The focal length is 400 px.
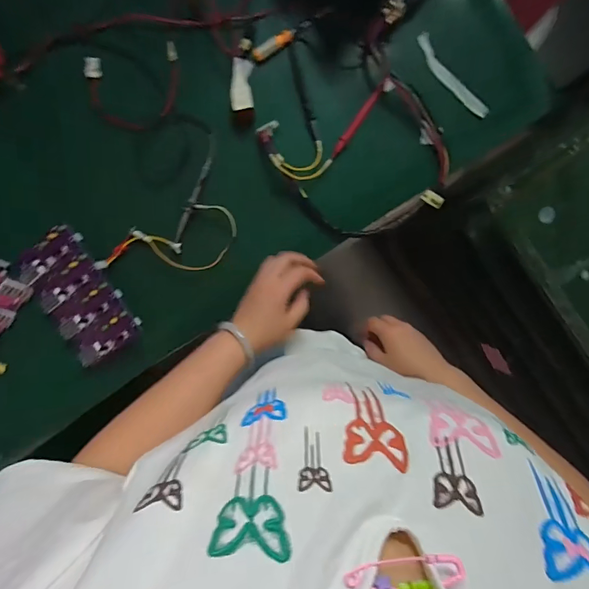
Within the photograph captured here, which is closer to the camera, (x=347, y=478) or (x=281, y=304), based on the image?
(x=347, y=478)

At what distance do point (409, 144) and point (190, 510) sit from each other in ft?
1.738

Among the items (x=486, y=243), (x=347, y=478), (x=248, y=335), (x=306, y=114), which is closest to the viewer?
(x=347, y=478)

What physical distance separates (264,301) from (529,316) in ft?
1.470

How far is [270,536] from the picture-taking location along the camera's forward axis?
0.195 m

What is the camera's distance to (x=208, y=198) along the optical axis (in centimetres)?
57.1

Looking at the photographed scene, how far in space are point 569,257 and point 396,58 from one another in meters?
0.381

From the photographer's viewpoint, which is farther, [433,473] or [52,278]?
[52,278]

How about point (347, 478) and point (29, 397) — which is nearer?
point (347, 478)

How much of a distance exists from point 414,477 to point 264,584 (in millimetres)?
104

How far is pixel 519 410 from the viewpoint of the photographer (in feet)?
3.311

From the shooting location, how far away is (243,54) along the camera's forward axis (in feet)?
1.780

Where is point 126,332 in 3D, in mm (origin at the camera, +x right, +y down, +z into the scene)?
(-235, 54, 560)

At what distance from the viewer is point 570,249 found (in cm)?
55.4

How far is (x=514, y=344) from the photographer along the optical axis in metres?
0.781

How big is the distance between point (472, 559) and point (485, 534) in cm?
1.9

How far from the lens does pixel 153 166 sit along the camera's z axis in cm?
58.3

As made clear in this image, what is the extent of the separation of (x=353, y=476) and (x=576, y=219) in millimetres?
541

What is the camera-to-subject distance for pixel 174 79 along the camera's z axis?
55.4cm

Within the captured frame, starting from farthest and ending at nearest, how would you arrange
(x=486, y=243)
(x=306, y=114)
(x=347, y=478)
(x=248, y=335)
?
(x=486, y=243) > (x=306, y=114) > (x=248, y=335) > (x=347, y=478)

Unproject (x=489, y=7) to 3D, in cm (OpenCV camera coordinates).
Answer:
(26.3, -38.8, 53.9)

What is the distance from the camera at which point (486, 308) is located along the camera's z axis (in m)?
0.800

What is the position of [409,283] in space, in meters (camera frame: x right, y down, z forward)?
(0.394, -0.038, 1.367)
